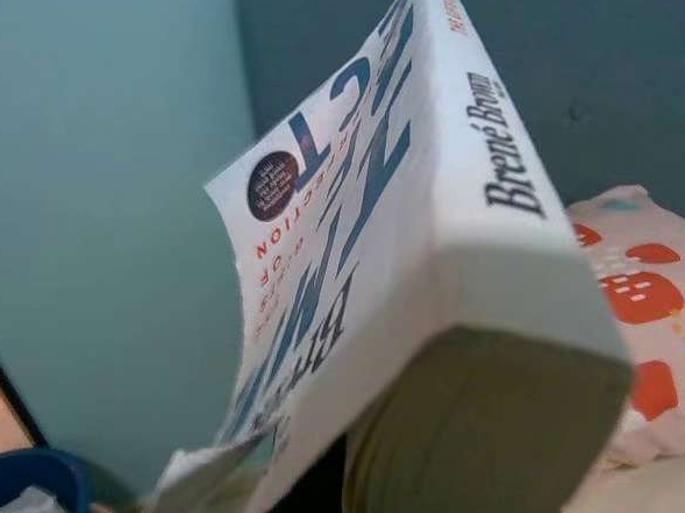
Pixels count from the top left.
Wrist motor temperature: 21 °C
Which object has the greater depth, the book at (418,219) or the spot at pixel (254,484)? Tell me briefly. The spot at pixel (254,484) is deeper.
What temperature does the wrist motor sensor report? The wrist motor is reported at 21 °C.
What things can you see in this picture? A paperback book, a patterned cushion or cloth, a blue bin-like container and walls.
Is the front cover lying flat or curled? Curled.
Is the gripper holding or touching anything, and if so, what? No gripper fingers can be clearly seen, so I can't tell.
